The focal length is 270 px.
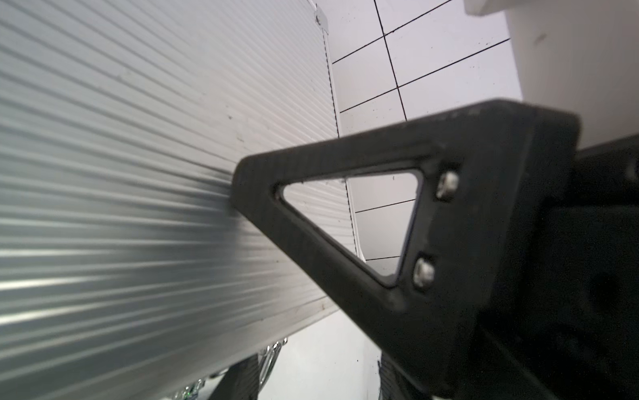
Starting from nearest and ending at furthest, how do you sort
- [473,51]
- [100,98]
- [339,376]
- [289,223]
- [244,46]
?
[100,98] < [289,223] < [244,46] < [339,376] < [473,51]

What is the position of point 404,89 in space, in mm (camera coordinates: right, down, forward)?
(108, -132, 352)

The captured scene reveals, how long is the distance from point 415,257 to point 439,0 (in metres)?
0.347

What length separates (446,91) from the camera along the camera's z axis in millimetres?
337

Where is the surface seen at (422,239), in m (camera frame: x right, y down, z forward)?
(0.025, 0.009, 0.067)

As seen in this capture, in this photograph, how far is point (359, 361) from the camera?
0.296 m

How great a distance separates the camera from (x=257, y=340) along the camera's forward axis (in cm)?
8.6

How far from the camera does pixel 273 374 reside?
17.3 centimetres

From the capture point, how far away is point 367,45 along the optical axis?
34.9 cm

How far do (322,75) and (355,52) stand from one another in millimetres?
195

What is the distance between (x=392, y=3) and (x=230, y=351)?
14.81 inches

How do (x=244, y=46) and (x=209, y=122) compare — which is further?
(x=244, y=46)

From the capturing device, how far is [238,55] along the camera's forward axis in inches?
4.29

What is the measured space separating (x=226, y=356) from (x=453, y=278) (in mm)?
63

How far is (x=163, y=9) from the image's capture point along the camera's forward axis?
7.9 centimetres

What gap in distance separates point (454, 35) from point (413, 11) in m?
0.054

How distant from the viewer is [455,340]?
0.060 meters

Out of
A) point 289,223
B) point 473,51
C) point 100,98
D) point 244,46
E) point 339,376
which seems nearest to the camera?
point 100,98

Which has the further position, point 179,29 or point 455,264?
point 179,29

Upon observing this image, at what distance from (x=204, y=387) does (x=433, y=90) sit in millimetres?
364

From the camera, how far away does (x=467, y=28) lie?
0.310 metres

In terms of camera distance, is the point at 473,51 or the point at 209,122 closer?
the point at 209,122

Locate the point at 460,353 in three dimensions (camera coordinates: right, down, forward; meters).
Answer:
(0.031, 0.032, 0.060)
